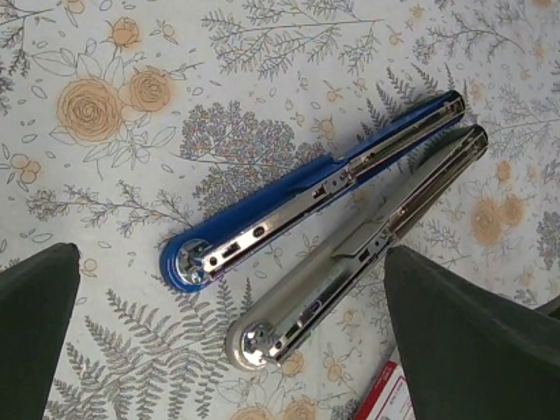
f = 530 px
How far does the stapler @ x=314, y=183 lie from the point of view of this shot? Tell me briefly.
Approximately 36.5 cm.
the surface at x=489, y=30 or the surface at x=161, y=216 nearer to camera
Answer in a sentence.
The surface at x=161, y=216 is in front.
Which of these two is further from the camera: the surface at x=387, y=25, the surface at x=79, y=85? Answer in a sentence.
The surface at x=387, y=25 is more distant.
